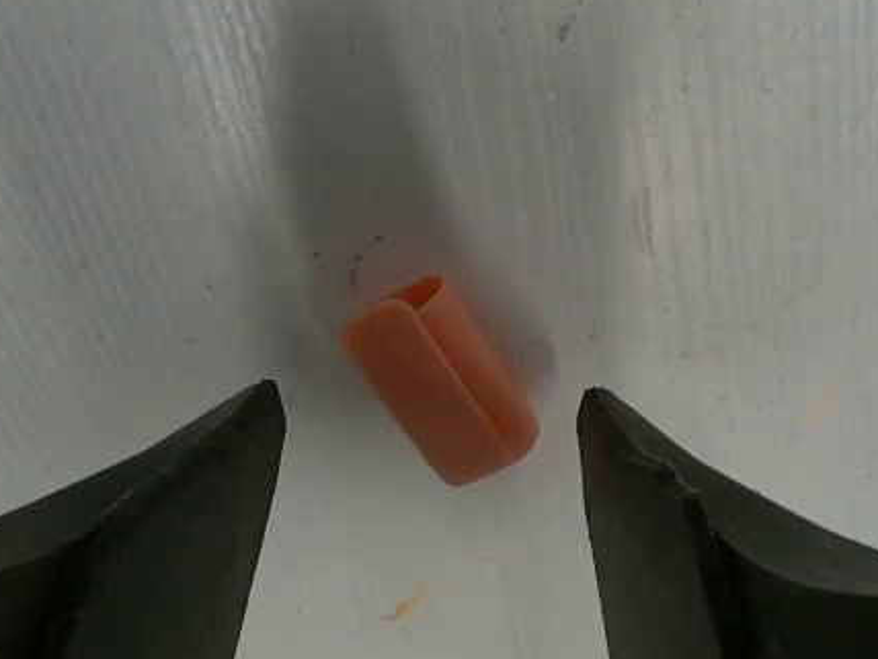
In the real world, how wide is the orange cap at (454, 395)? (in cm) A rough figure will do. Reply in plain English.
The true width of the orange cap at (454, 395) is 2 centimeters.
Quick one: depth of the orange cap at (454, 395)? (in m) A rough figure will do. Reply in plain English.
The distance from the camera to the orange cap at (454, 395) is 0.15 meters.
